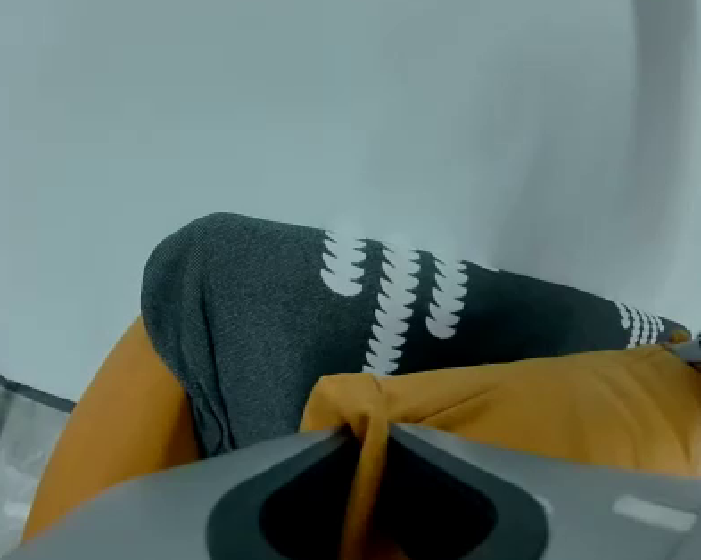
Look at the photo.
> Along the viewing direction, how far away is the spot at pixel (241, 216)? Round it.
29 centimeters
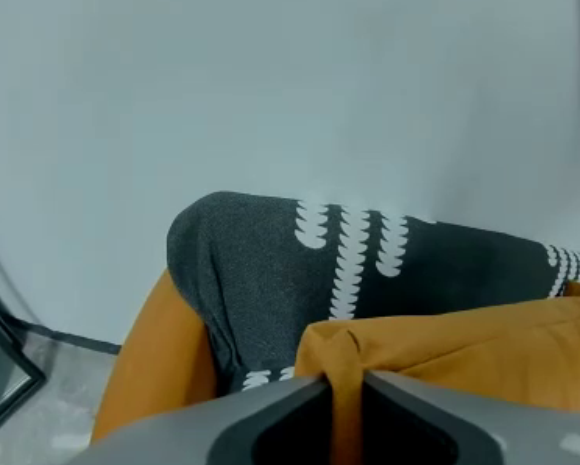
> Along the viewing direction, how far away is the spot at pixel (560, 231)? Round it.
36 centimeters
